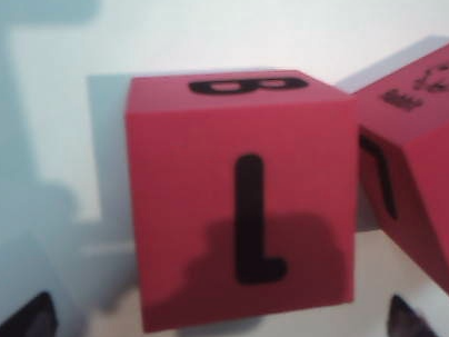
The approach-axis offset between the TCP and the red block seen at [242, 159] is 3 cm.
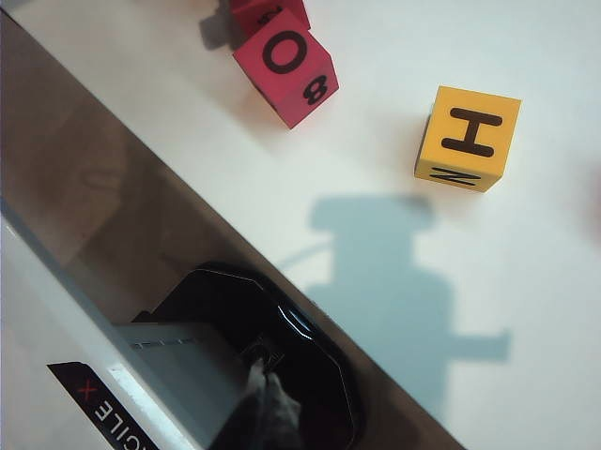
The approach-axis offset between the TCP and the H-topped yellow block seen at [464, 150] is 19 cm.
